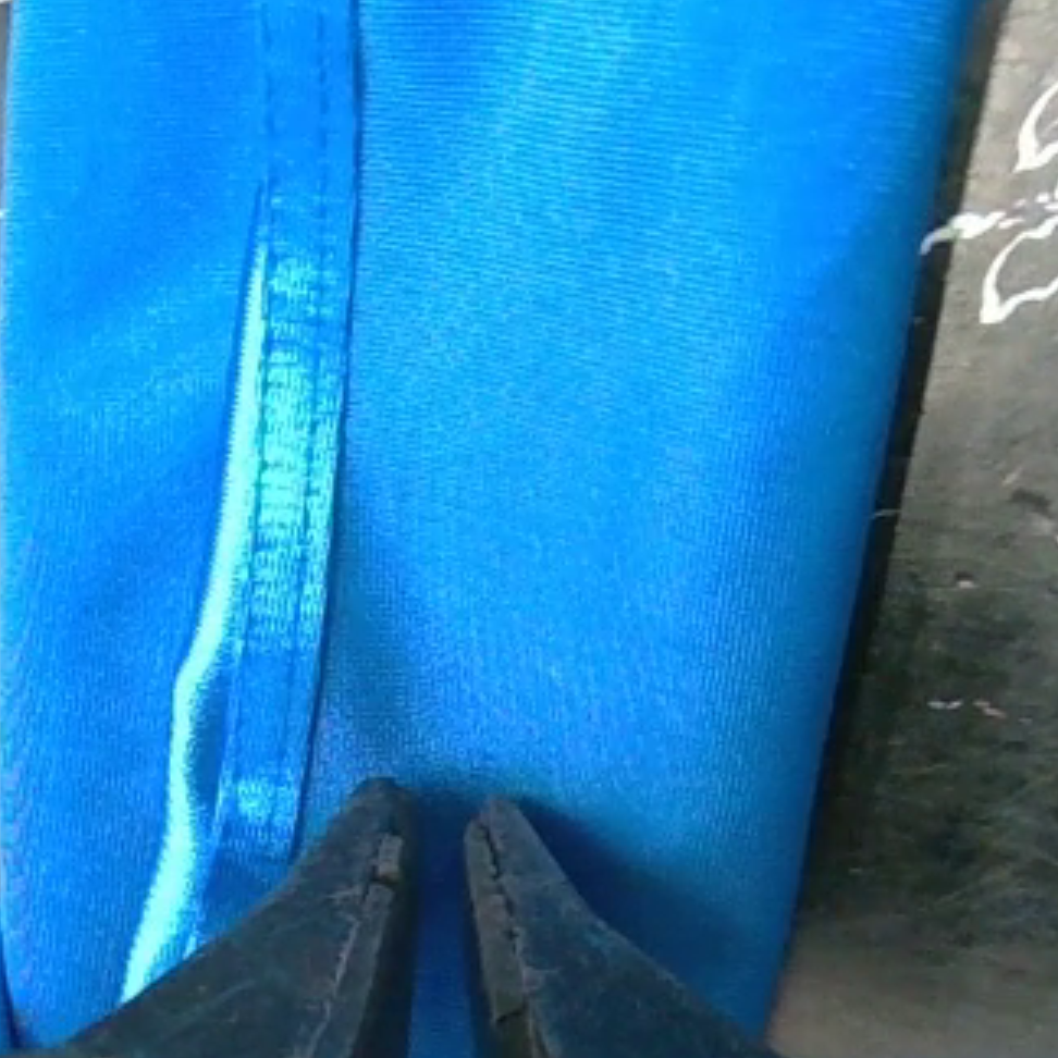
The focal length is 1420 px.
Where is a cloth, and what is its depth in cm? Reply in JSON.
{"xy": [478, 142], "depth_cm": 13.0}
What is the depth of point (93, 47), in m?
0.141
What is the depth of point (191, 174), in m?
0.141
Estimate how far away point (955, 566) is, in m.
0.131
